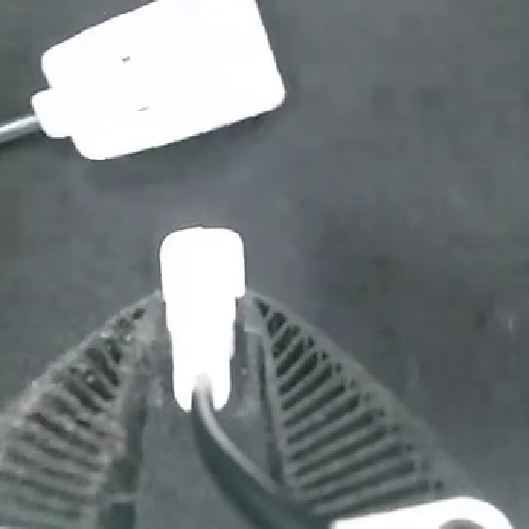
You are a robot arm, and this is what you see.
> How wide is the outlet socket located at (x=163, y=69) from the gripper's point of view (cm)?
Around 3.3 centimeters
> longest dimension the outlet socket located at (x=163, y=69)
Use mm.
Around 61 millimeters
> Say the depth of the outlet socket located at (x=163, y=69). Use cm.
Around 16.6 centimeters
